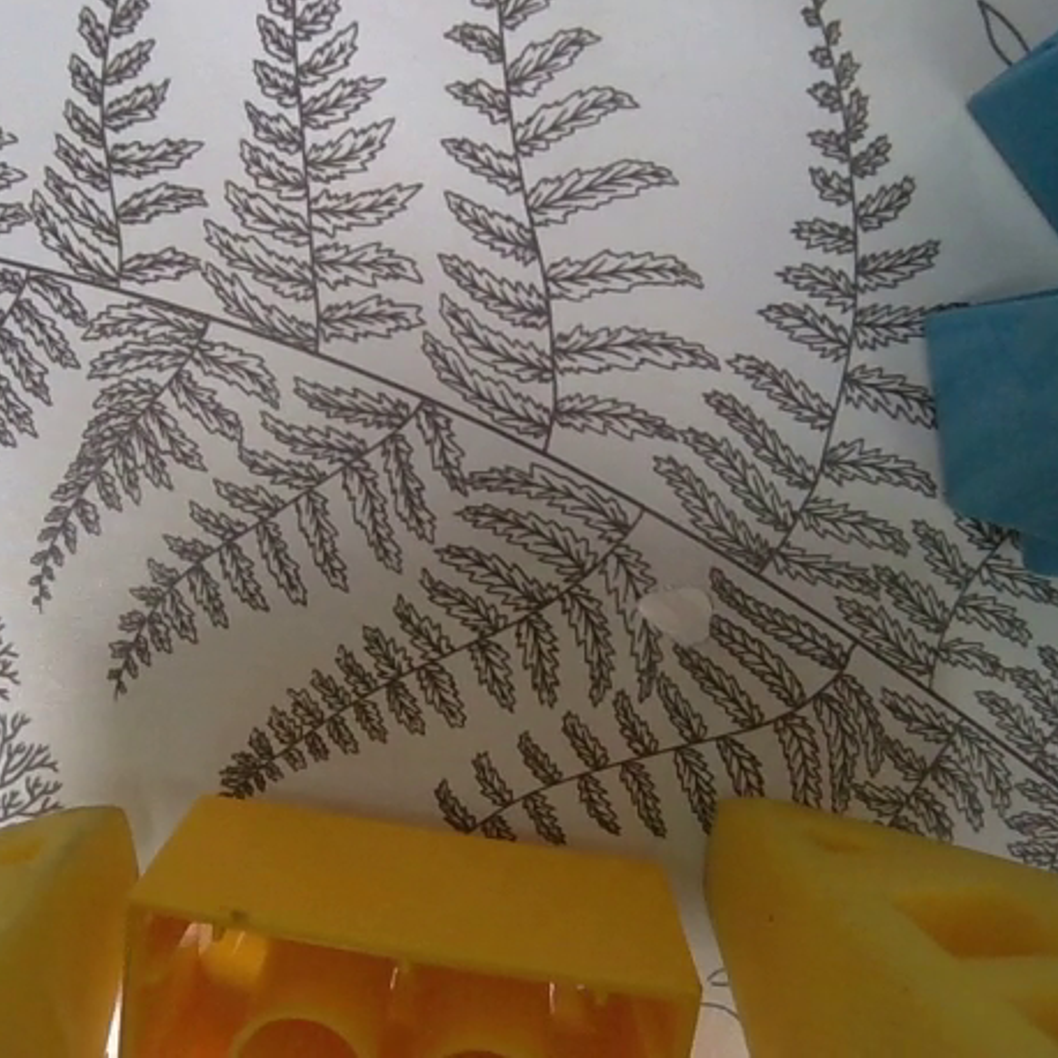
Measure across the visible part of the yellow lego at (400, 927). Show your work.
Actual span ≈ 5.0 cm
Edge pixels: (130, 927), (680, 927)
Span in pixels = 680 - 130 = 550 px
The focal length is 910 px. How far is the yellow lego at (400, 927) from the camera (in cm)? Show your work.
Depth = focal length × actual span / span in pixels = 910 × 5.0 / 550 = 8.3 cm
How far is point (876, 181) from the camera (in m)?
0.083
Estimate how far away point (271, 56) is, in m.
0.087
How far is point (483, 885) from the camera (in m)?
0.085
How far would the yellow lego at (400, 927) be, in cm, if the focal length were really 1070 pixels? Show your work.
Depth = focal length × actual span / span in pixels = 1070 × 5.0 / 550 = 9.7 cm
